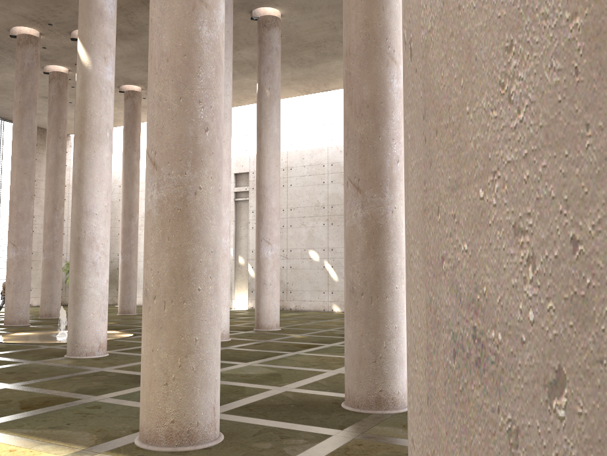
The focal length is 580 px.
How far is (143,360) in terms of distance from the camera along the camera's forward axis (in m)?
5.75

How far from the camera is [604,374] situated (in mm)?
1015

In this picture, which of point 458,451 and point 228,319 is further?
point 228,319

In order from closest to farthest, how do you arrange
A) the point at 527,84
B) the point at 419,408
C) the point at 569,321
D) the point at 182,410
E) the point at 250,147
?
the point at 569,321 < the point at 527,84 < the point at 419,408 < the point at 182,410 < the point at 250,147

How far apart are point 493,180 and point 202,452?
16.5 feet

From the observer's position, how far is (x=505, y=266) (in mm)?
1111

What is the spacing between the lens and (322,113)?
97.2ft

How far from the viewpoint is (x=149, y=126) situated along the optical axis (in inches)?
234

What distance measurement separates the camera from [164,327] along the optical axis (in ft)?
18.4

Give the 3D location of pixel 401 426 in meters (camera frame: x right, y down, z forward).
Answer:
(1.09, 2.19, 6.46)

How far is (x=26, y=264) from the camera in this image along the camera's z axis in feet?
66.1

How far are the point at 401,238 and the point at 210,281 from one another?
9.00ft

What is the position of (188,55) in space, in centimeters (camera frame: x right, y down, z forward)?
(-116, -174, 586)

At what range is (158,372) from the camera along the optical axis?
5.60 meters

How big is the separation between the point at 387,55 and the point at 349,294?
123 inches

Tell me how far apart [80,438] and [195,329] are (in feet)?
5.56

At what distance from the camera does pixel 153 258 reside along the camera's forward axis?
18.8 feet

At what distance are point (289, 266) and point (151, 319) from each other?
24.2 meters

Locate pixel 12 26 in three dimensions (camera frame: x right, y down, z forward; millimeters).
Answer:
(-10328, -7129, 20549)

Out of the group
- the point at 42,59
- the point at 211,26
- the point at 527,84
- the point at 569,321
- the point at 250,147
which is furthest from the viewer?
the point at 250,147

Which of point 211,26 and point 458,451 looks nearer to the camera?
point 458,451

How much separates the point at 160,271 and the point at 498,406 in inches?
193

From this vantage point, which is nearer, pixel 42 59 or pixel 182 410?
pixel 182 410
